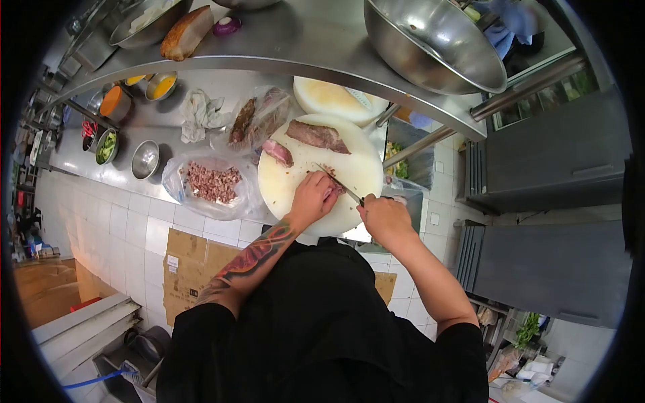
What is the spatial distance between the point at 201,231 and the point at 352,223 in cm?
123.5

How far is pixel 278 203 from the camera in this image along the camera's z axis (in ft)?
1.836

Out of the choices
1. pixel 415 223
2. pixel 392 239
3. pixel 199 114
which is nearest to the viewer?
pixel 392 239

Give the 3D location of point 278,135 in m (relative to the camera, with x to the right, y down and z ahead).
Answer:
(-0.132, -0.208, 0.572)

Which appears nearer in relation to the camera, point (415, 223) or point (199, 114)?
point (199, 114)

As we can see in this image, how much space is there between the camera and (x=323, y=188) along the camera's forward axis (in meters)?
0.511

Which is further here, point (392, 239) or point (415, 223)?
point (415, 223)

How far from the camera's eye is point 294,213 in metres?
0.501

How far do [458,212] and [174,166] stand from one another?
213.9 centimetres

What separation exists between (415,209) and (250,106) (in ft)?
2.879

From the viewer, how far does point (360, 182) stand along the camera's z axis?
596 mm

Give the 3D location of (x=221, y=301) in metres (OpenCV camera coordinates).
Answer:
(-0.186, 0.173, 0.319)

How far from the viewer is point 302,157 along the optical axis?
579 mm

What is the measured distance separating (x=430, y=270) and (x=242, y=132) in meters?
0.672

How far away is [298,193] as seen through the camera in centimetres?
51.7

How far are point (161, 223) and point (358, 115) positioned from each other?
1.539m

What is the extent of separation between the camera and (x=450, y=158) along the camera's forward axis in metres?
1.697

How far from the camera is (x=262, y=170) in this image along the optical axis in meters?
0.563

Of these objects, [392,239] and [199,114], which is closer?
[392,239]

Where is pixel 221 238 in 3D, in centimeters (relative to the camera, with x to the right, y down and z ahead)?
(-74.2, 23.3, 137.4)

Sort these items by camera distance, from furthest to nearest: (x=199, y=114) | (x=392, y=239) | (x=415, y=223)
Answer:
(x=415, y=223) → (x=199, y=114) → (x=392, y=239)

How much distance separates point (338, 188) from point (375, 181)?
124 mm

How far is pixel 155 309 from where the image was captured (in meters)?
1.099
